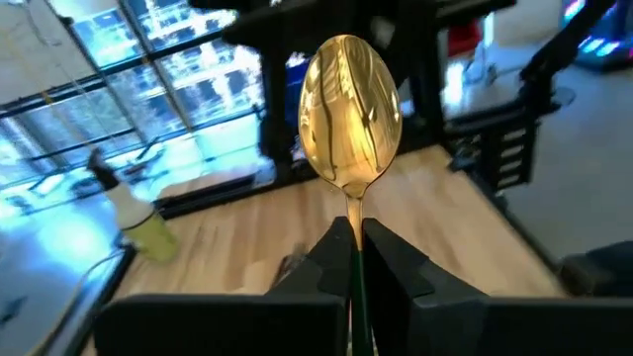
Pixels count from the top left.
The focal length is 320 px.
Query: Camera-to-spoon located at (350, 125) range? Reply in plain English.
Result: 0.10 m.
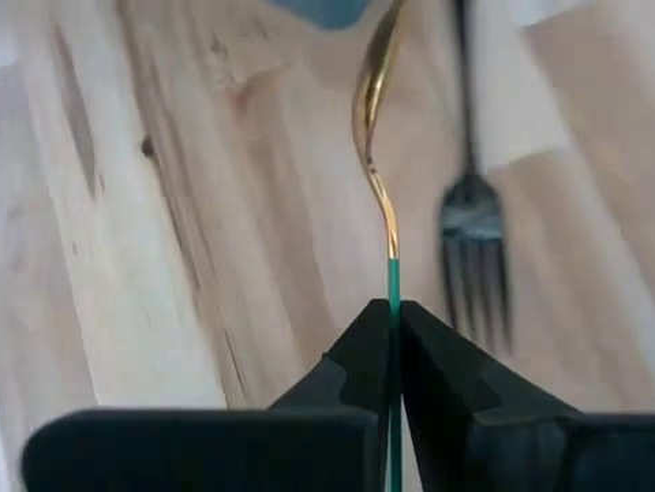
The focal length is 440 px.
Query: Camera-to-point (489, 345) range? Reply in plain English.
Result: 0.16 m.
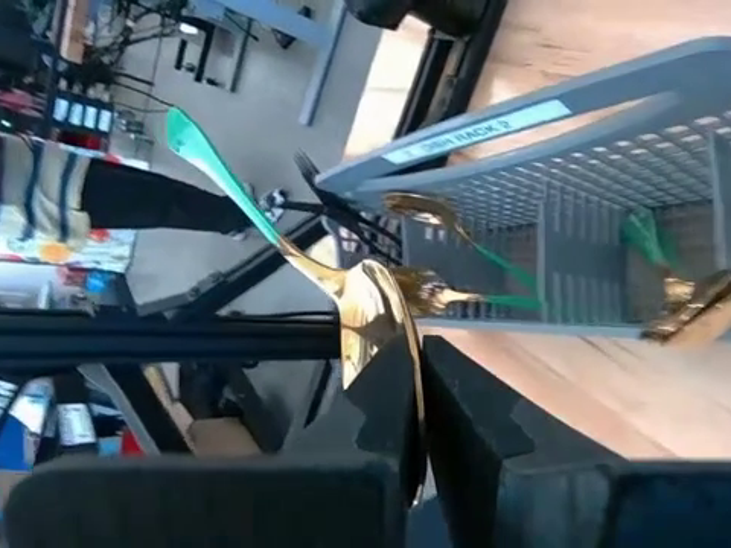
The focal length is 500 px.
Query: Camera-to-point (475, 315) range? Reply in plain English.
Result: 0.34 m.
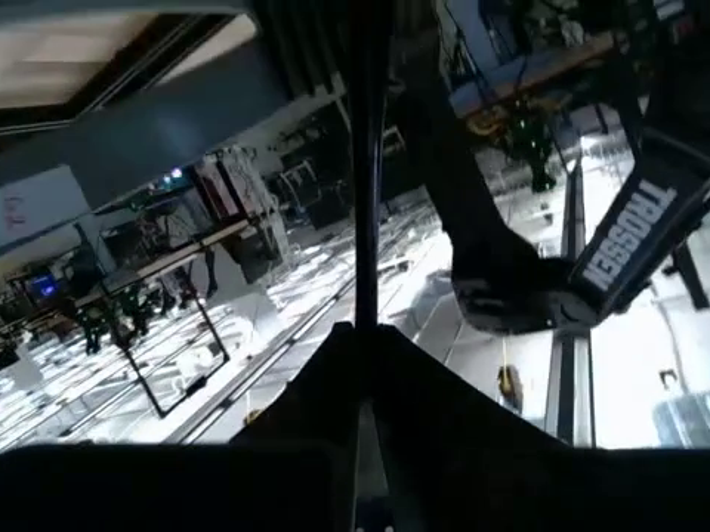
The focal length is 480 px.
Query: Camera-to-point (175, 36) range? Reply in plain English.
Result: 0.49 m.
